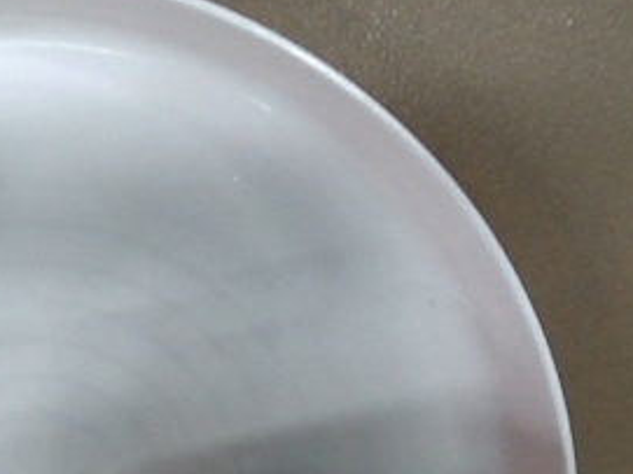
| distance from camera to the surface at x=580, y=472 (cm) | 17 |
| the surface at x=610, y=148 camera distance (cm) | 16 |
| camera range to the surface at x=73, y=85 (cm) | 15 |
| straight-line distance the surface at x=52, y=344 to the surface at x=508, y=346 (cm) | 8 |
| the surface at x=52, y=344 depth (cm) | 16 |
| the surface at x=325, y=129 range from camera (cm) | 15 |
